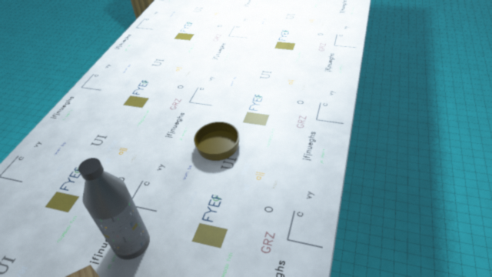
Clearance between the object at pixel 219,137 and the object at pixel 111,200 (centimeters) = 18.3
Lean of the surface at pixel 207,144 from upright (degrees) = 90
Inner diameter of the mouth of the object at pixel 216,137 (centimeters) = 9.0
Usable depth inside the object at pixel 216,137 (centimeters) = 2.3
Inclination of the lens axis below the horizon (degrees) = 45
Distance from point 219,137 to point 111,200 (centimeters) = 32.7
